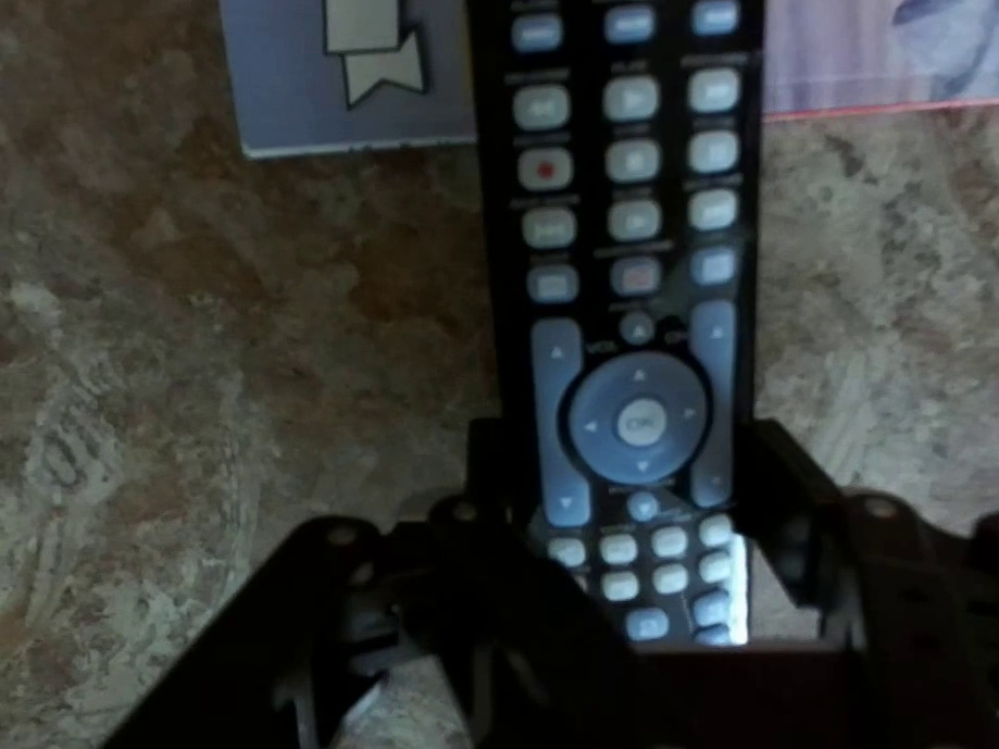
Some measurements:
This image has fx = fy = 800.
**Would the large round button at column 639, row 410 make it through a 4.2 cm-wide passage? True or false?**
True.

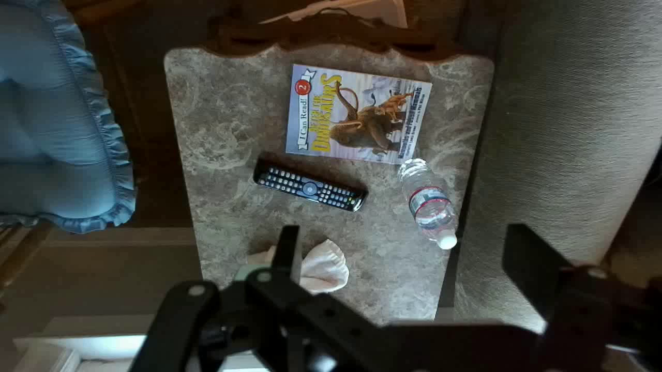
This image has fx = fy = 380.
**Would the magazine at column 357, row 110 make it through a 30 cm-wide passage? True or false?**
True.

